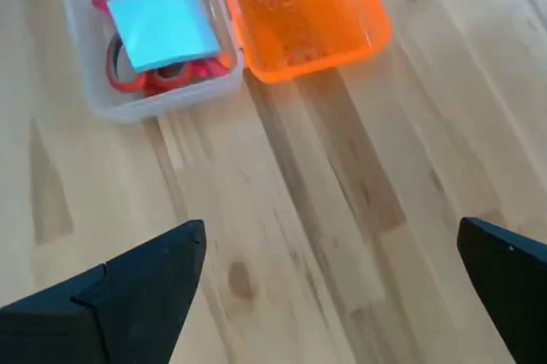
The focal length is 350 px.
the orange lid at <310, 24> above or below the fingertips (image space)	above
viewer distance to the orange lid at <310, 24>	33.6 cm
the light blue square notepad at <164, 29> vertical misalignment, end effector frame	up by 6.9 cm
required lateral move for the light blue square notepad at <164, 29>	left
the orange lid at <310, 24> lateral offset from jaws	left by 0.4 cm
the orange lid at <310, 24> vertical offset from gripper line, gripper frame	up by 7.5 cm
